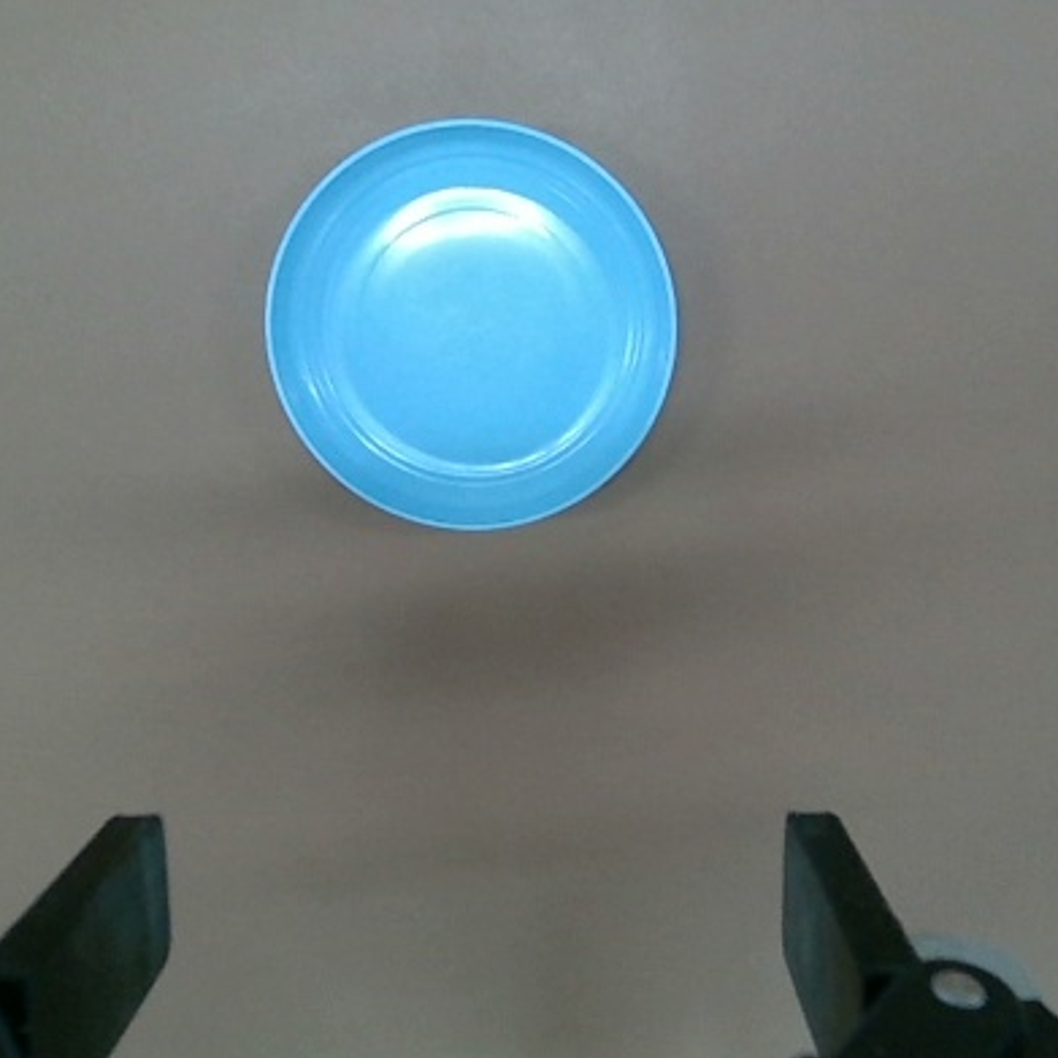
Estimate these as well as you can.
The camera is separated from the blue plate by five hundred eighteen millimetres.
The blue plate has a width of one hundred ninety-six millimetres.
